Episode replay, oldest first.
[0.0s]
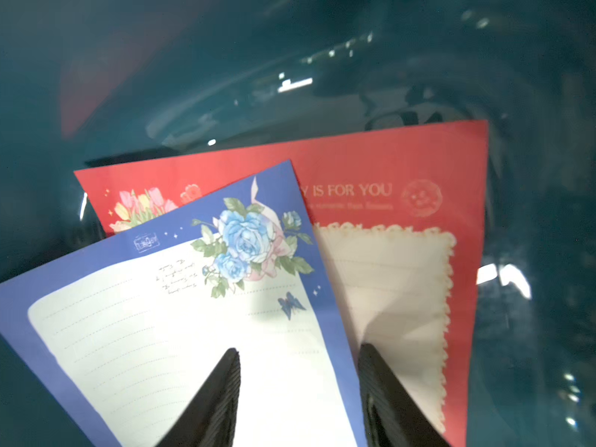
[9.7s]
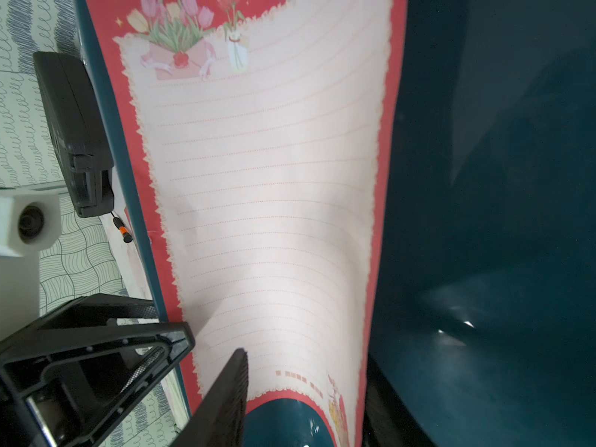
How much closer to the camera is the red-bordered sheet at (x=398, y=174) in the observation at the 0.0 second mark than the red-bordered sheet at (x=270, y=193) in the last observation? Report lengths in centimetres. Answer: 4.1 centimetres
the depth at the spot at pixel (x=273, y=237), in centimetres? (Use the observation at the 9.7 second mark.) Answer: Roughly 12.4 centimetres
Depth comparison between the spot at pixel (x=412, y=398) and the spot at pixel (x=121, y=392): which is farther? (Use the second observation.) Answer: The spot at pixel (x=121, y=392)
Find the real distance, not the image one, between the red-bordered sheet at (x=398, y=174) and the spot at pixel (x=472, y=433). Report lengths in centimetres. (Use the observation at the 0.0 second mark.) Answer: Roughly 8.8 centimetres
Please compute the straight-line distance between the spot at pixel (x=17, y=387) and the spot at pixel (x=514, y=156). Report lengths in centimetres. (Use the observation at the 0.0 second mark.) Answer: Roughly 22.0 centimetres
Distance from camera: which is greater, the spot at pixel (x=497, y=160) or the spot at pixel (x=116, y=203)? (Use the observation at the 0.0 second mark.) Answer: The spot at pixel (x=116, y=203)
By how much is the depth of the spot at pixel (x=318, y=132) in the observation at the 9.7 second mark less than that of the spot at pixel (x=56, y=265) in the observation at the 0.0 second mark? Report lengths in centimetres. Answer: 2.4 centimetres
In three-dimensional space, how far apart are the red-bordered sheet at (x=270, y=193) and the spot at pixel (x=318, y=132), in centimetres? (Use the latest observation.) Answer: Roughly 3.6 centimetres
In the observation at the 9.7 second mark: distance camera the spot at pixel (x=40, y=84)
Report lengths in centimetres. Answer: Roughly 39.6 centimetres
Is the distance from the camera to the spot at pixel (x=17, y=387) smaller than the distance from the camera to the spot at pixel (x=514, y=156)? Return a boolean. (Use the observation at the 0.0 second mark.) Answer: False
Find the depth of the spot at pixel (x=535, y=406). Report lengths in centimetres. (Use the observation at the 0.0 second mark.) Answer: Roughly 7.8 centimetres
